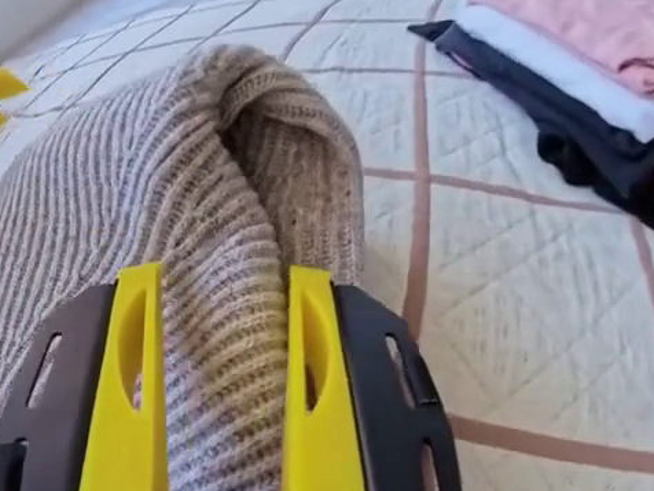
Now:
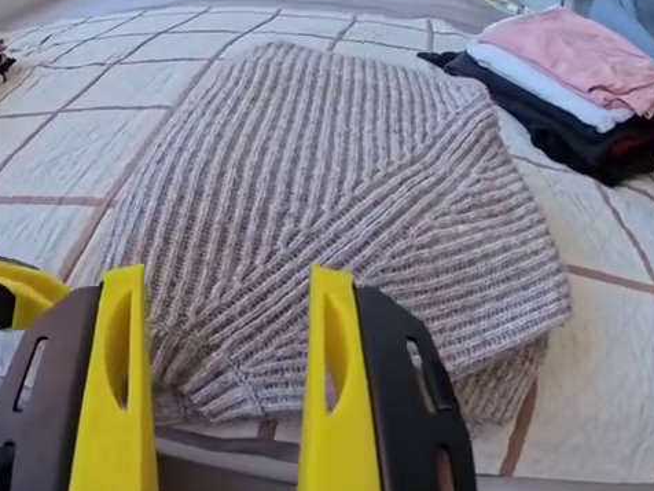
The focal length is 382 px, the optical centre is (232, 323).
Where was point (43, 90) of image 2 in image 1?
[6, 149]
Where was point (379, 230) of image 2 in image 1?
hidden
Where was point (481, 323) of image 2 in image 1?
out of view
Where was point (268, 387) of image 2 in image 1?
out of view
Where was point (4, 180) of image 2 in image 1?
out of view
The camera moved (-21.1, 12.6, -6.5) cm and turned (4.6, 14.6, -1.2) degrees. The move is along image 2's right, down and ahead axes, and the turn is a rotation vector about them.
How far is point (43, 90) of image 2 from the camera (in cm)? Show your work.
Match in image 1: (6, 149)
Lens distortion: too large to triangulate
Depth ≈ 55.3 cm
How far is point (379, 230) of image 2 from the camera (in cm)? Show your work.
Match in image 1: hidden, so can't triangulate
Depth ≈ 20.4 cm
